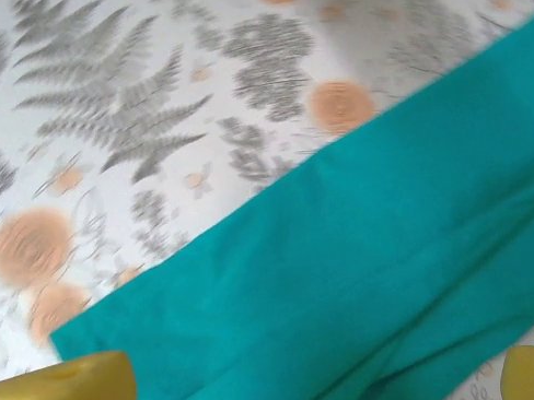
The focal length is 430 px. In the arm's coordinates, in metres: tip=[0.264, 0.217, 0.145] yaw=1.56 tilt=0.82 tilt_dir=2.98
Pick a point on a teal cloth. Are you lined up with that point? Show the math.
Teal cloth: at (302, 333)
Going straight down, the gripper lands at: (279, 372)
Offset right in the image ≈ 0.012 m
Offset up in the image ≈ 0.018 m
Image right, in the arm's axes = (cos(yaw), sin(yaw)) = (cos(1.56), sin(1.56)) = (0.011, 1.000)
Image up, in the arm's axes = (-sin(yaw), cos(yaw)) = (-1.000, 0.011)
Move = offset right * image right + offset up * image up = 0.012 * (0.011, 1.000) + 0.018 * (-1.000, 0.011) = (-0.018, 0.012) m
Goal = tip + move = (0.264, 0.217) + (-0.018, 0.012) = (0.246, 0.229) m
Distance to move = sqrt((-0.018)^2 + 0.012^2) = 0.022 m
Lined up (within 0.02 m)? 0.022 >= 0.02, so no
